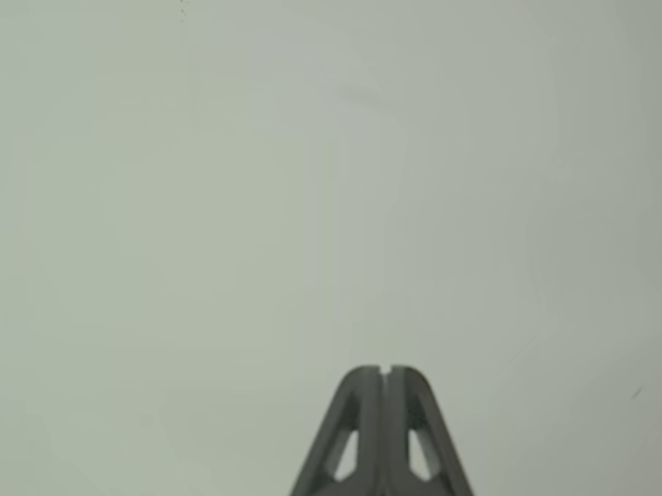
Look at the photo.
does the surface at (26, 137) exceed 0.34m in distance from the camera
(Y/N)
Y.
does the surface at (192, 87) exceed 0.97m in distance from the camera
(Y/N)
N.
does the surface at (351, 341) exceed 0.3m in distance from the camera
(Y/N)
Y.
does the surface at (277, 35) exceed 0.22m in distance from the camera
(Y/N)
Y.
does the surface at (492, 374) exceed 0.39m in distance from the camera
(Y/N)
Y.
does the surface at (426, 42) exceed 1m in distance from the camera
(Y/N)
N.
